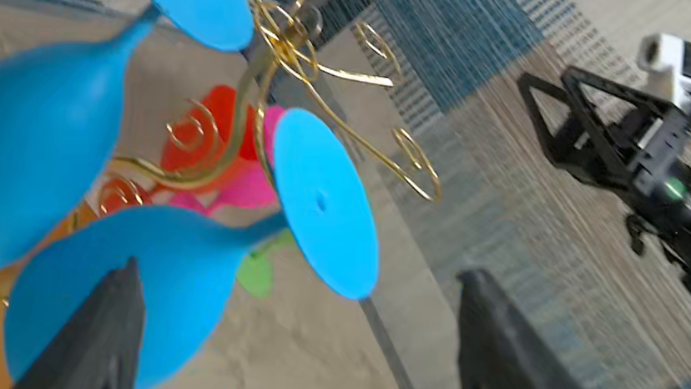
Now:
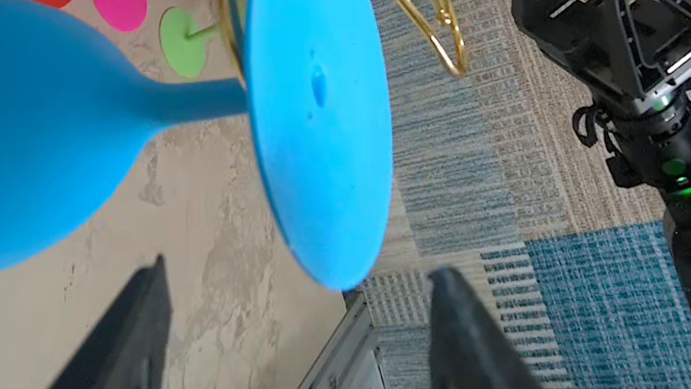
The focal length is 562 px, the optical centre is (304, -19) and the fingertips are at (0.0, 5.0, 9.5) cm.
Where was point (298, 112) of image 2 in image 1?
[312, 214]
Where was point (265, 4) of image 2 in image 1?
[283, 161]
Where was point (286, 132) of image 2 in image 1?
[307, 225]
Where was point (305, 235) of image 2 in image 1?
[330, 274]
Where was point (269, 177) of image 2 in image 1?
[308, 259]
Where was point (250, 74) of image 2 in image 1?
[282, 199]
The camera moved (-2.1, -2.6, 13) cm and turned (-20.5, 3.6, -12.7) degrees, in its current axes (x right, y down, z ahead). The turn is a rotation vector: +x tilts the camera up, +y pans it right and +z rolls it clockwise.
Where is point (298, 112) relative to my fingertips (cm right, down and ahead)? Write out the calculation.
Same point in image 1: (312, 214)
Lens distortion: small, but non-square pixels can throw off triangulation
Depth by eye ≈ 10.3 cm
Right of the camera = (x − centre x) × depth / focal length = (298 − 304) × 10.3 / 562 = -0.1 cm
Down from the camera = (y − centre y) × depth / focal length = (112 − (-19)) × 10.3 / 562 = 2.4 cm
From the fingertips = (right, down, depth) − fingertips = (-0.1, 2.4, 10.3) − (0.0, 5.0, 9.5) = (-0.1, -2.6, 0.8) cm
Between the fingers? no
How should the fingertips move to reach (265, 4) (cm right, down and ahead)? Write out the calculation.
Same point in image 1: (283, 161)
Lens distortion: small, but non-square pixels can throw off triangulation
Depth by eye ≈ 10.3 cm
Right of the camera = (x − centre x) × depth / focal length = (265 − 304) × 10.3 / 562 = -0.7 cm
Down from the camera = (y − centre y) × depth / focal length = (4 − (-19)) × 10.3 / 562 = 0.4 cm
From the fingertips = (right, down, depth) − fingertips = (-0.7, 0.4, 10.3) − (0.0, 5.0, 9.5) = (-0.7, -4.6, 0.8) cm
Between the fingers? no
